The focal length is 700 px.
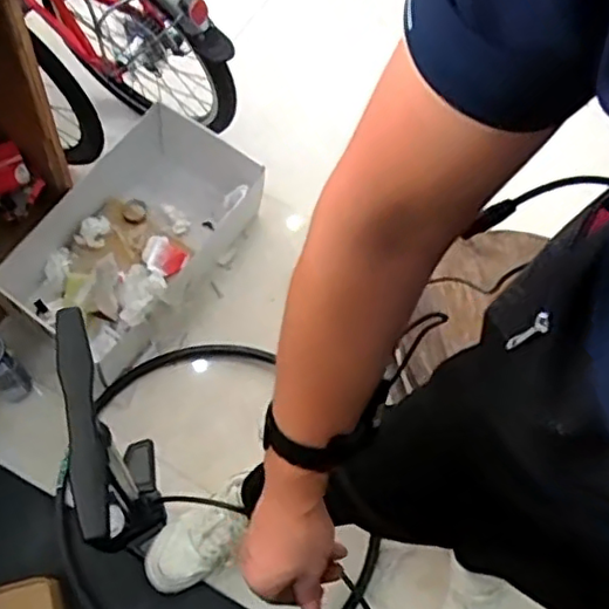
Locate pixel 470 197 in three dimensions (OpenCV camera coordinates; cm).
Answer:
(8.3, -5.6, 37.8)

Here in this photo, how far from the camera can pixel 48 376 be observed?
4.460ft

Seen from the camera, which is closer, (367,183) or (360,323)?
(367,183)

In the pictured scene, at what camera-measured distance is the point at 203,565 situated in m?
1.174

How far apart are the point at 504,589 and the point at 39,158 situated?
1.070 metres

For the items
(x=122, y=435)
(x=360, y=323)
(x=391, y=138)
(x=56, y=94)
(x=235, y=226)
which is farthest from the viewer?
(x=235, y=226)

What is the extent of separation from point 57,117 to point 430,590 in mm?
1081

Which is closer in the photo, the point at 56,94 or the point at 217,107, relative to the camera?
the point at 56,94

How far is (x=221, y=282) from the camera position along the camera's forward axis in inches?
56.20

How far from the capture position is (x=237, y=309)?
1.403 metres

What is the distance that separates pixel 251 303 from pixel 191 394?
21.5 cm

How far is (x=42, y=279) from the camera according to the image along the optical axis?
137.1 cm

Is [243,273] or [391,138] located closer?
[391,138]

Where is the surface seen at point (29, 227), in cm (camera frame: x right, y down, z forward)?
(-52.8, -14.7, 127.1)

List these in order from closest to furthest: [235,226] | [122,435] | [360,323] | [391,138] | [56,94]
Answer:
[391,138] < [360,323] < [56,94] < [122,435] < [235,226]

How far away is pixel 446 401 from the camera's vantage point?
25.24 inches

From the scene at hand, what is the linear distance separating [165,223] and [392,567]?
2.641 feet

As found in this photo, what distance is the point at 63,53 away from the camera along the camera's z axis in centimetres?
148.8

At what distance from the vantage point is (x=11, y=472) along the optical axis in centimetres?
130.8

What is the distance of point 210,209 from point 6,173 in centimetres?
50.5

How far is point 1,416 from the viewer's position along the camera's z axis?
131.0 cm

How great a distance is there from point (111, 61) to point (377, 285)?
1.157 m

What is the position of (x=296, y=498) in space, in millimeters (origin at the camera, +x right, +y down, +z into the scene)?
(-9, 142, 529)
